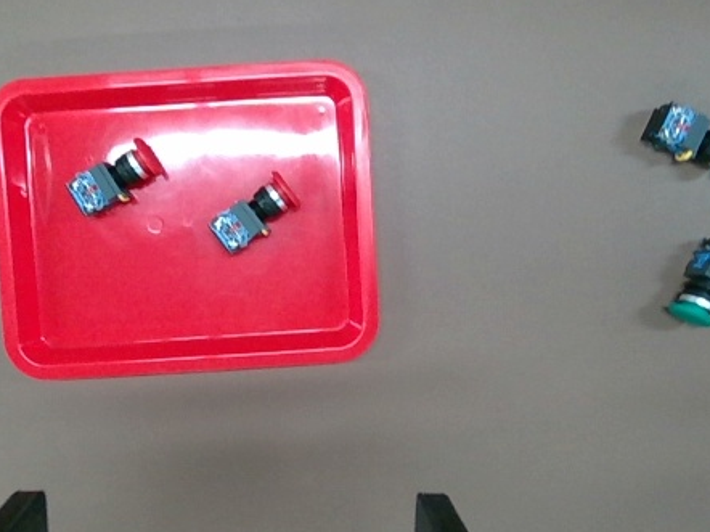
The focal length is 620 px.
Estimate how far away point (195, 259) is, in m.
0.572
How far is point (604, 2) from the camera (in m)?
0.562
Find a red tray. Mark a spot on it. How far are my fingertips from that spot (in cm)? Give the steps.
Where the fingertips would meet: pixel (234, 506), depth: about 16.4 cm
Red tray: pixel (127, 291), depth: about 57.3 cm
Ahead = object depth - fingertip depth = 57.3 - 16.4 = 40.9 cm
Right of the fingertips: about -12.4 cm
Down from the fingertips: about -4.3 cm
Total distance = sqrt(ahead^2 + right^2 + down^2) = sqrt(40.9^2 + (-12.4)^2 + (-4.3)^2) = 43.0 cm
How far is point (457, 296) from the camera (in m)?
0.576
